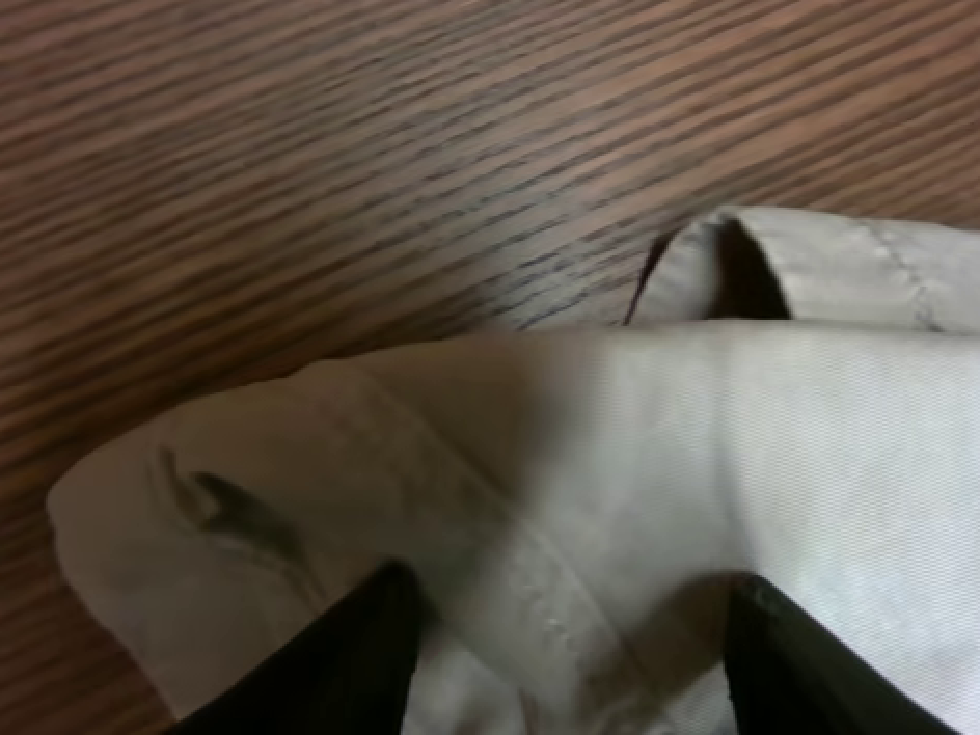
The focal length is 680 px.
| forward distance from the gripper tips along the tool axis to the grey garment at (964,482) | 1.8 centimetres |
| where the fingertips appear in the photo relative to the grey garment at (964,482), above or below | below |
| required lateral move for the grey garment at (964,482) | right |
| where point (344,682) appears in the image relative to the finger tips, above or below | below |
